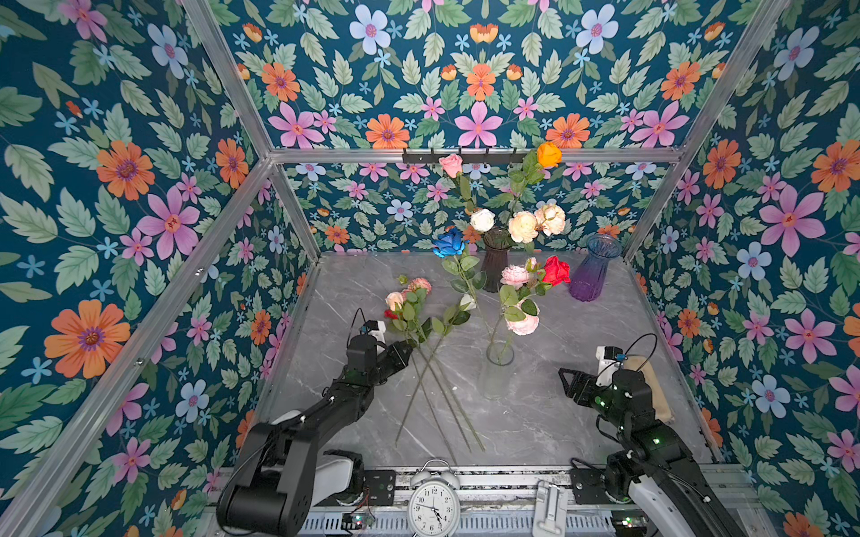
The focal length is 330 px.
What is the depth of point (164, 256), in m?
0.635
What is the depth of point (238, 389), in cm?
85.0
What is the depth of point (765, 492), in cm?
72.7
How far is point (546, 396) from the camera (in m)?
0.891
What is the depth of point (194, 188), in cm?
70.7
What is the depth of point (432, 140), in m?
0.924
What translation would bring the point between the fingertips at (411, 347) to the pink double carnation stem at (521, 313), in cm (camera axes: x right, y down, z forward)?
24.7, -11.5, -25.6
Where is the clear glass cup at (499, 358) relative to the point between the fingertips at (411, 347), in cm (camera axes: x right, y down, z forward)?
22.6, 0.6, -10.4
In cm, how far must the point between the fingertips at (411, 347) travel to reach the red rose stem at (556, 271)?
47.0
